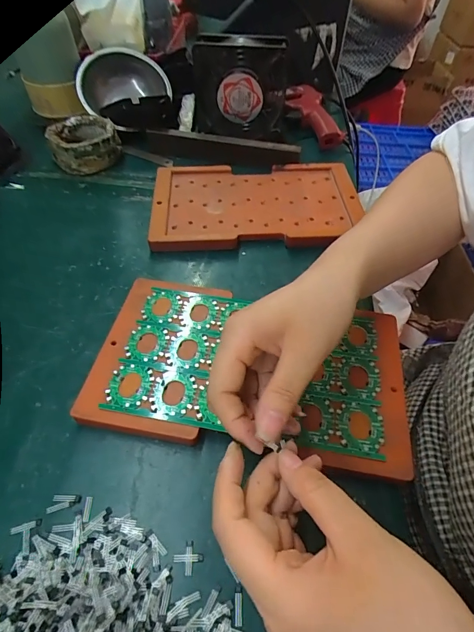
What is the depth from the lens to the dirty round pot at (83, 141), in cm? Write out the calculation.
Edges: (48, 144), (121, 144)
Real size across the view: about 9.8 cm
Size in the image = 121 - 48 = 73 px
Focal length: about 360 px
Distance from the camera = focal length * real size / size in the image = 360 * 9.8 / 73 = 48.3 cm
